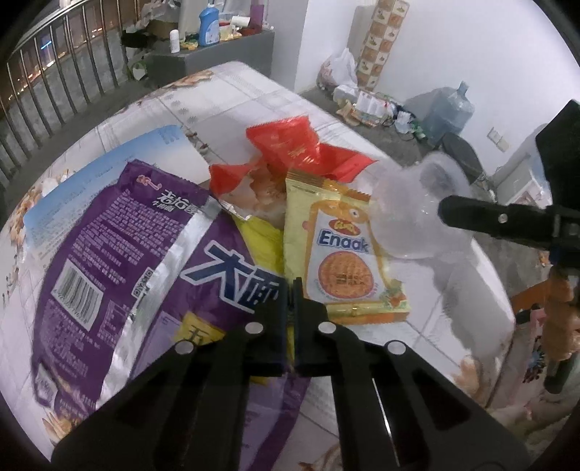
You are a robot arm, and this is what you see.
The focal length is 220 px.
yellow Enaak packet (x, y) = column 344, row 254
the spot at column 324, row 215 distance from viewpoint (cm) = 15.7
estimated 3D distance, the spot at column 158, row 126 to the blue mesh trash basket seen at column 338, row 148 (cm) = not in the image
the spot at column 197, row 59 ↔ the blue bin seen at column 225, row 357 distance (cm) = blue bin not found
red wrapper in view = yes
